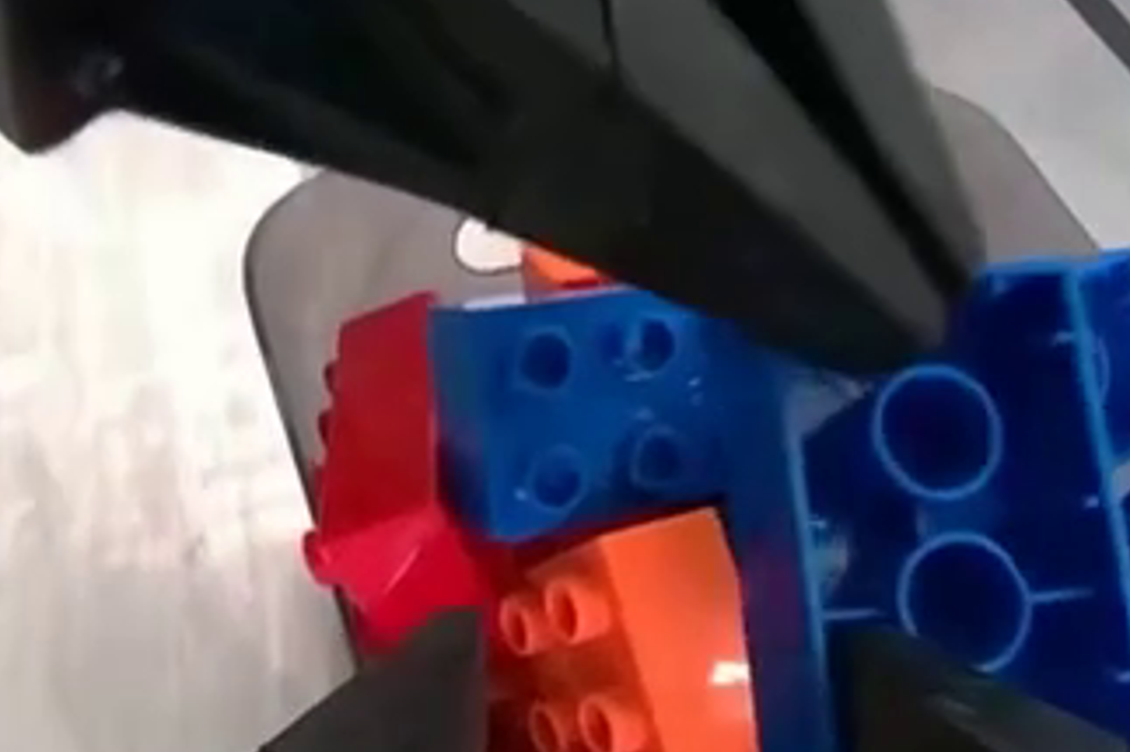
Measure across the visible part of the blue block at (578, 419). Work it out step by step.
Actual size ≈ 3.2 cm
Endpoints: (564, 298), (592, 527)
Apparent size = sqrt((592 - 564)^2 + (527 - 298)^2) = 231 px
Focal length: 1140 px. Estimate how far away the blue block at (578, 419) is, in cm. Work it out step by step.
Depth = focal length * actual size / apparent size = 1140 * 3.2 / 231 = 15.8 cm
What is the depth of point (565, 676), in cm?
15.9
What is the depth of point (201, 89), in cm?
10.3
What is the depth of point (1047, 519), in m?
0.114
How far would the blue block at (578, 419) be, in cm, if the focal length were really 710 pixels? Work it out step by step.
Depth = focal length * actual size / apparent size = 710 * 3.2 / 231 = 9.8 cm
